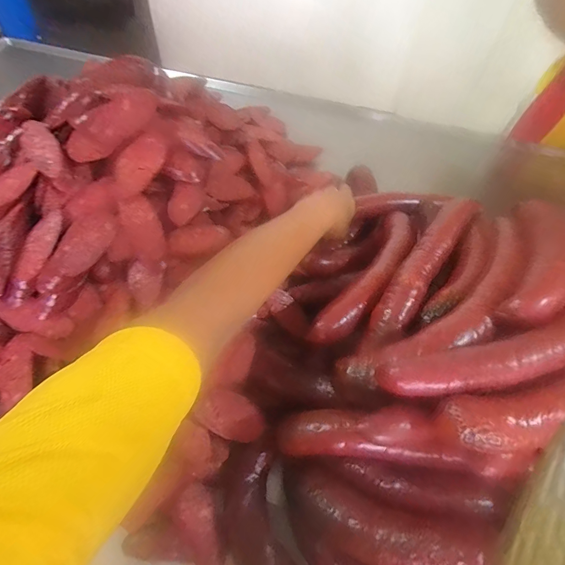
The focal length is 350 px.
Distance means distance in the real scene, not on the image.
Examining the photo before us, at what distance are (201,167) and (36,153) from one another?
0.170 m

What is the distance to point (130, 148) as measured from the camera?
37.7cm

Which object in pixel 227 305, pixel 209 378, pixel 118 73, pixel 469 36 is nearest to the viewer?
pixel 227 305

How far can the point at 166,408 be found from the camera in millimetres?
209

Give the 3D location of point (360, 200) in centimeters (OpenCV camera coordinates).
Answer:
(11.9, -12.6, 54.2)

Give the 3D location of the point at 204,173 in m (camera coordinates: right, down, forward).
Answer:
(-0.097, -0.135, 0.434)

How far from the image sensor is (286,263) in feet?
1.130

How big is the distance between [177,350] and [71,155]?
277 millimetres

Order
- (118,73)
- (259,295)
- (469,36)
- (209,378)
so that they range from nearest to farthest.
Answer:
(259,295), (209,378), (118,73), (469,36)

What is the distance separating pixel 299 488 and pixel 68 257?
0.996 ft

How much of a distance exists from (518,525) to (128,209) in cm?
39.7

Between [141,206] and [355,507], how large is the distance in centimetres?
35.4

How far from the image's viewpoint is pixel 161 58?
2186 mm

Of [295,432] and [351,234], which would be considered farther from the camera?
[351,234]

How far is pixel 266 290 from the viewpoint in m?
0.326

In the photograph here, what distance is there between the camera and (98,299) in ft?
1.196

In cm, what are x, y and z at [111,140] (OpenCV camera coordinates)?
(-19.2, -16.0, 38.9)

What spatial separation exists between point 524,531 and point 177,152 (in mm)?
421

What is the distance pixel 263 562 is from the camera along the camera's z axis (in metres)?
0.309

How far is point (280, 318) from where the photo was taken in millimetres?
428

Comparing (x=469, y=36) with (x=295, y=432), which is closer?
(x=295, y=432)

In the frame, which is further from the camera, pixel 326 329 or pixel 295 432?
pixel 326 329

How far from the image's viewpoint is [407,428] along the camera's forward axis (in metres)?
0.281
